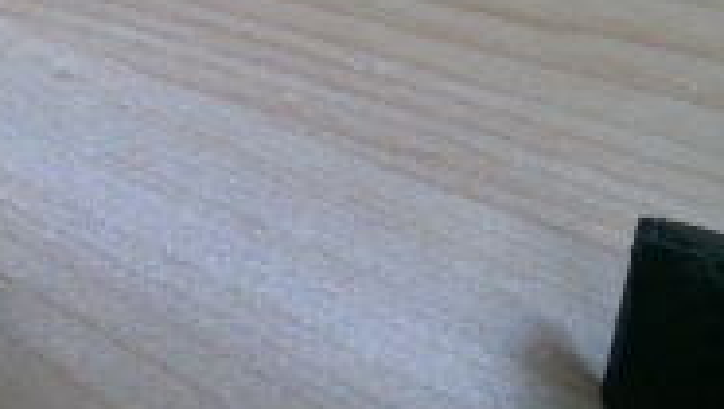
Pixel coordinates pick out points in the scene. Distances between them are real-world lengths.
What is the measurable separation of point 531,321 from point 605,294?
11 mm

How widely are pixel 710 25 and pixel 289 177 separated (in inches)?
2.72

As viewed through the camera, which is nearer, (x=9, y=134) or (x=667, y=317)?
(x=667, y=317)

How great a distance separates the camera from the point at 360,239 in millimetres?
111

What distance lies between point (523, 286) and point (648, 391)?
0.082 ft

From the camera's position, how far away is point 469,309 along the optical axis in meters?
0.109

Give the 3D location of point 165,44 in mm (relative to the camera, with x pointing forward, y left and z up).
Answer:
(120, 28, 23)

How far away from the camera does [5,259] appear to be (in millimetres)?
100

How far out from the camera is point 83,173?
10.8 centimetres

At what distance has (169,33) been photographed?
0.398 feet

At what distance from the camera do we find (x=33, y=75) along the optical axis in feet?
0.373

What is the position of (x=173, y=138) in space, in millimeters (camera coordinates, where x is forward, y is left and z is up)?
(113, 26, 9)

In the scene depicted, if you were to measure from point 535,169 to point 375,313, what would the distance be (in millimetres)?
31

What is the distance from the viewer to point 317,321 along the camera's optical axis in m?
0.105

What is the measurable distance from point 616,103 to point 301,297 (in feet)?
0.180

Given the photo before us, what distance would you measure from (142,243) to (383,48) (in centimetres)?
4.6

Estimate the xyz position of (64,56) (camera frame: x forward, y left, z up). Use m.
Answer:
(0.116, 0.042, 0.021)

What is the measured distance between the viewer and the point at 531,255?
11.5 centimetres

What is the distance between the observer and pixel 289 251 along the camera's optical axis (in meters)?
0.108
